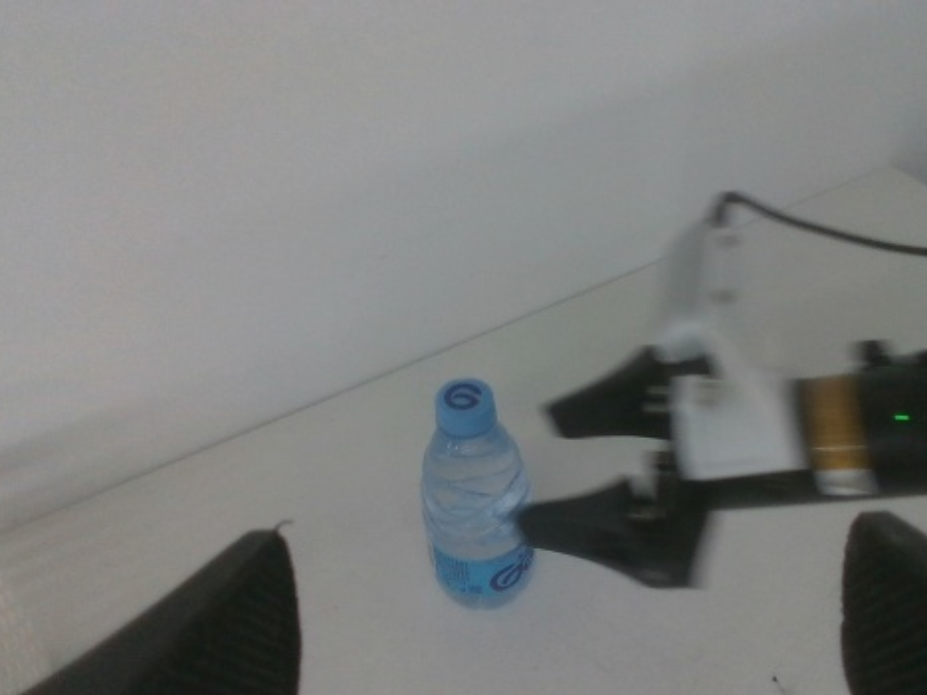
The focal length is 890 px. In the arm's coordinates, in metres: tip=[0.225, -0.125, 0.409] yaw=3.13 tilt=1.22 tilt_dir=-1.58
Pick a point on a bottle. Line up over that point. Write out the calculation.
Bottle: pixel (476, 488)
Spot straight below the gripper: below the image
Offset right in the image: about -0.045 m
Offset up in the image: about 0.244 m
Image right, in the arm's axes = (cos(yaw), sin(yaw)) = (cos(3.13), sin(3.13)) = (-1.000, 0.012)
Image up, in the arm's axes = (-sin(yaw), cos(yaw)) = (-0.012, -1.000)
Move = offset right * image right + offset up * image up = -0.045 * (-1.000, 0.012) + 0.244 * (-0.012, -1.000) = (0.042, -0.245) m
New position = tip + move = (0.225, -0.125) + (0.042, -0.245) = (0.267, -0.370) m
Distance to move = sqrt(0.042^2 + (-0.245)^2) = 0.249 m
Lined up to begin with (within 0.02 m)? 0.249 >= 0.02, so no
